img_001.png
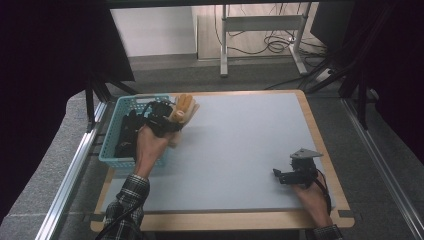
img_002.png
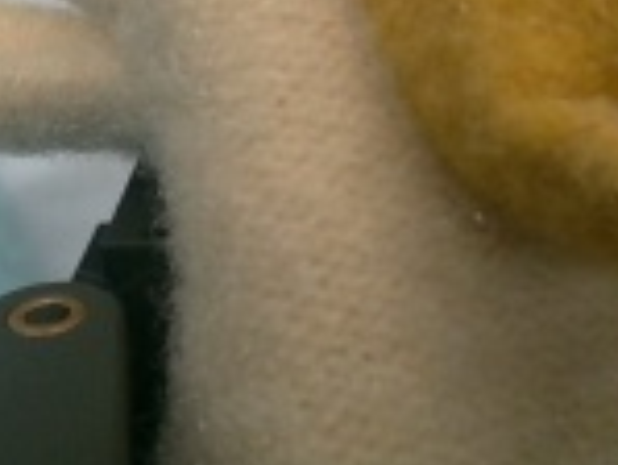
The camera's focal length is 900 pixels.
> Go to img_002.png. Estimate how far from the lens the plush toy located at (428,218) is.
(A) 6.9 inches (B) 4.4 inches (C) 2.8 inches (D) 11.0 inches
C
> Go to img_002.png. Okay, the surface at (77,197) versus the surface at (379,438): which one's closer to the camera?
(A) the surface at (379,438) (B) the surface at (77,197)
A
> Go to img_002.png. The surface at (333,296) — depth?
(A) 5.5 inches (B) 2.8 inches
B
